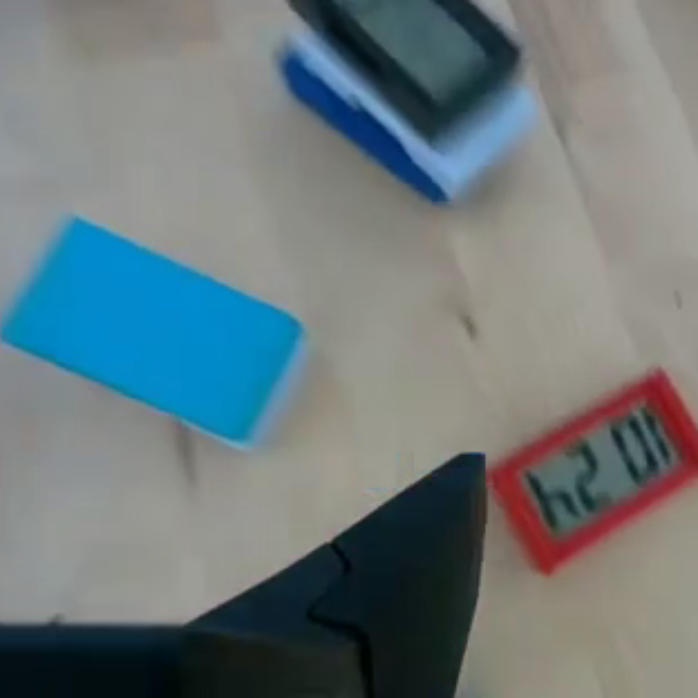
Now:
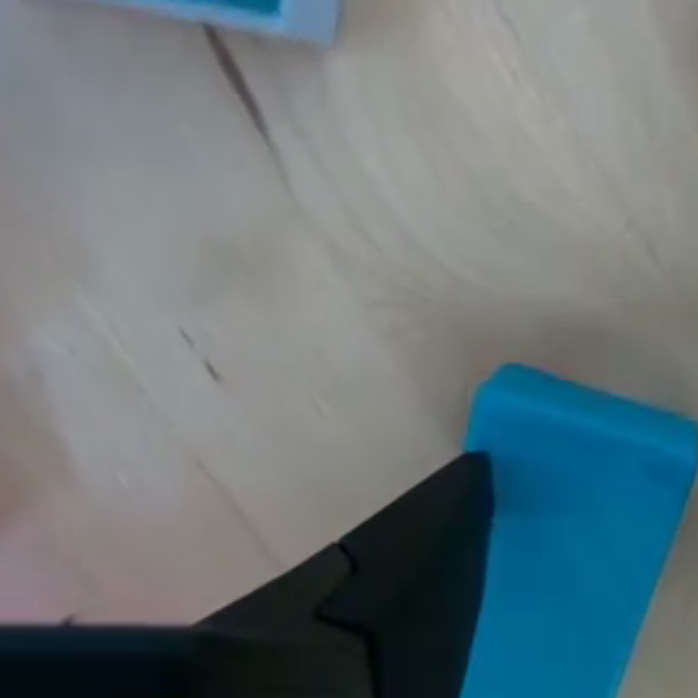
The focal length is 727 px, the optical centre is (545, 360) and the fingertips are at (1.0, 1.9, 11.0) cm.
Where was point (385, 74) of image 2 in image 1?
[280, 475]
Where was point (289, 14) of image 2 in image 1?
[248, 442]
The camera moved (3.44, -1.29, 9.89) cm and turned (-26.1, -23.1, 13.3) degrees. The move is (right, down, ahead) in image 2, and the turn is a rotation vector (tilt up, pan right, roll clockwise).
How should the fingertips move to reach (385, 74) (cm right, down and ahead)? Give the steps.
Match in image 1: (280, 475)
Lens distortion: small
Corrected for the turn = (280, 475) rotated by (26.1, 23.1, -13.3) degrees = (577, 160)
Parallax in x = 577 - 385 = 192 px
Pixels from centre = 577 - 545 = 32 px
Depth = (focal length * move right - pixels from centre * move ahead) / parallax = (727 * 3.44 - 32 * 9.89) / 192 = (2500.88 - 316.48) / 192 = 2184.4 / 192 = 11.4 cm
Right of the camera = (x - centre x) * depth / focal length = (385 - 545) * 11.4 / 727 = -2.5 cm
Down from the camera = (y - centre y) * depth / focal length = (74 - 360) * 11.4 / 727 = -4.5 cm
From the fingertips = (right, down, depth) - fingertips = (-2.5, -4.5, 11.4) - (1.0, 1.9, 11.0) = (-3.5, -6.4, 0.4) cm
Between the fingers? no
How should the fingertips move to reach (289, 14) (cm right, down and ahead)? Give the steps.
Match in image 1: (248, 442)
Lens distortion: small
Corrected for the turn = (248, 442) rotated by (26.1, 23.1, -13.3) degrees = (540, 137)
Parallax in x = 540 - 289 = 251 px
Pixels from centre = 540 - 545 = -5 px
Depth = (focal length * move right - pixels from centre * move ahead) / parallax = (727 * 3.44 - (-5) * 9.89) / 251 = (2500.88 - (-49.45)) / 251 = 2550.33 / 251 = 10.2 cm
Right of the camera = (x - centre x) * depth / focal length = (289 - 545) * 10.2 / 727 = -3.6 cm
Down from the camera = (y - centre y) * depth / focal length = (14 - 360) * 10.2 / 727 = -4.9 cm
From the fingertips = (right, down, depth) - fingertips = (-3.6, -4.9, 10.2) - (1.0, 1.9, 11.0) = (-4.6, -6.8, -0.8) cm
Between the fingers? no
